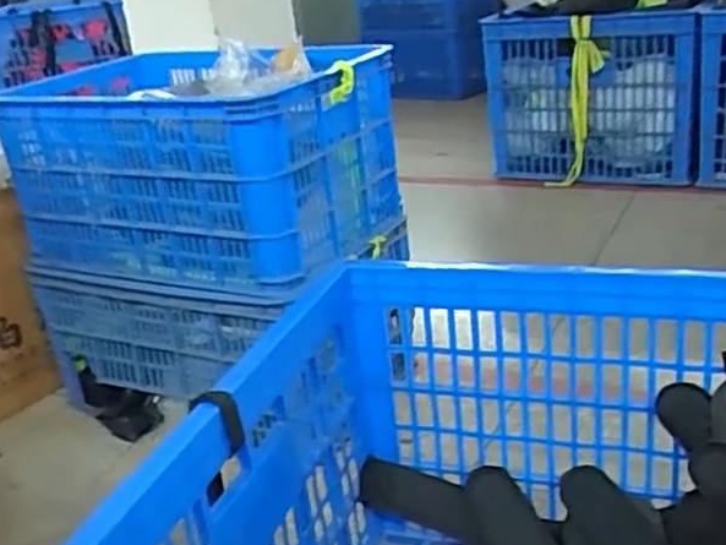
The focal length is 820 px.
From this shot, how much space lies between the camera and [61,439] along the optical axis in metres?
1.478

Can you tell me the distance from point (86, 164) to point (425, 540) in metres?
0.764

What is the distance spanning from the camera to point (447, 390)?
3.353ft

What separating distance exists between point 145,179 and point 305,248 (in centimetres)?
27.5

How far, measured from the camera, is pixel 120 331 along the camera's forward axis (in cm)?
140.4

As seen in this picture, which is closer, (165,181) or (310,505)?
(310,505)

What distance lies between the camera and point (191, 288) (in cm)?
129.5

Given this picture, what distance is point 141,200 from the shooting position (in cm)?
127.9

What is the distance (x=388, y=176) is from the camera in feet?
4.554

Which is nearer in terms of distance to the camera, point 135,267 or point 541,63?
point 135,267

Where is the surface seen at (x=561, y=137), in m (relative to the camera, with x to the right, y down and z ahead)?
(0.561, -0.381, 2.312)

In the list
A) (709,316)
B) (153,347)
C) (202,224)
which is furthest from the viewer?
(153,347)

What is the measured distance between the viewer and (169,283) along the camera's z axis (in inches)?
51.84

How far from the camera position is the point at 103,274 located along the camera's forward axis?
138.5 cm

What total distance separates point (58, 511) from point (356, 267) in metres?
0.666

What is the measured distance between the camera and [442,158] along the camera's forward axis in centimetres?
267.5

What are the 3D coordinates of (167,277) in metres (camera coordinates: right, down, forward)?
(-0.311, 0.008, 1.318)

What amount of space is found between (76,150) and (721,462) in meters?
1.013

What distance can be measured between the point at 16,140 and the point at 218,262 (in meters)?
0.422

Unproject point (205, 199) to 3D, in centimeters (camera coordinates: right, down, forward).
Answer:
(-23.1, -10.8, 121.3)

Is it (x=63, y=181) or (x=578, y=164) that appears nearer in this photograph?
(x=63, y=181)

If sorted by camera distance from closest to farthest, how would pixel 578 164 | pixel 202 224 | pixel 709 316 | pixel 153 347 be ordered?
1. pixel 709 316
2. pixel 202 224
3. pixel 153 347
4. pixel 578 164

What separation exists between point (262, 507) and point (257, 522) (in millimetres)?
15
